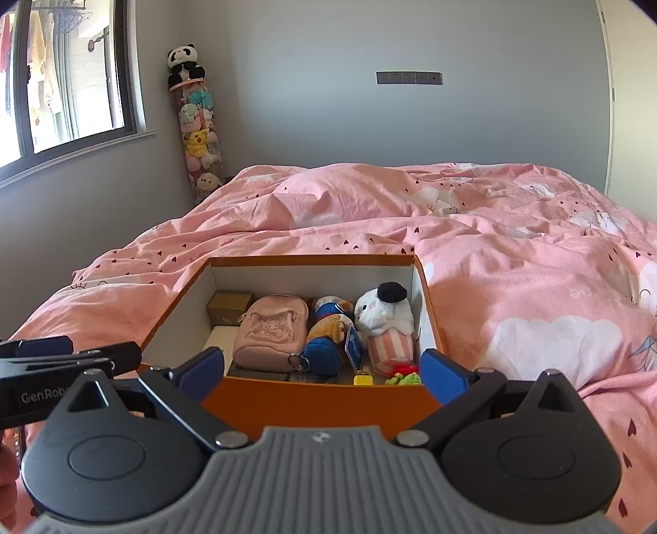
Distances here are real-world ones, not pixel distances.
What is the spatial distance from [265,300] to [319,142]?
6.020ft

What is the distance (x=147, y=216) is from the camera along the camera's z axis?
1703mm

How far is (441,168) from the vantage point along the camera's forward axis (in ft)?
3.768

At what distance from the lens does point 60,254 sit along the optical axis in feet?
3.538

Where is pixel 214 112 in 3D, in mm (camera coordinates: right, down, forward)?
(-815, -1228, 1969)

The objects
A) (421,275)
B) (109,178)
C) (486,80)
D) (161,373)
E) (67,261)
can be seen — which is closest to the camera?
(161,373)

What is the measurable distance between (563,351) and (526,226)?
1.744ft

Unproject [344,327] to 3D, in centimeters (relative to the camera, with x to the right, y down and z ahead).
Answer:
(2.4, 5.7, 34.7)

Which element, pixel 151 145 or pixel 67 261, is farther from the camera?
pixel 151 145

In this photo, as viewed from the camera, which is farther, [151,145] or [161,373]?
[151,145]

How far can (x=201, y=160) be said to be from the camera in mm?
1969

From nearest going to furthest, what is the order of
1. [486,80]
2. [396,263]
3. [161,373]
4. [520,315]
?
[161,373]
[520,315]
[396,263]
[486,80]

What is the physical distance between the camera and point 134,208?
5.193ft

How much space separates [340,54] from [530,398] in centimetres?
218.7

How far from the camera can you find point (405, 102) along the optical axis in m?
1.746

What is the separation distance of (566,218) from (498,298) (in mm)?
661

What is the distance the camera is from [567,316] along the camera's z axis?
0.799 ft

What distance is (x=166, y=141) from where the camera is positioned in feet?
5.863

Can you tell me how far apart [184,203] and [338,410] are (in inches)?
86.43

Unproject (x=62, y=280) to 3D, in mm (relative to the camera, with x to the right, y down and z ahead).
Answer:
(-1272, 17, 1094)

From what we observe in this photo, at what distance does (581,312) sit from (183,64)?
2.409 metres

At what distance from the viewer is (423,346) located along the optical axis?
32.2 cm

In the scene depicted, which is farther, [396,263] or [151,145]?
[151,145]
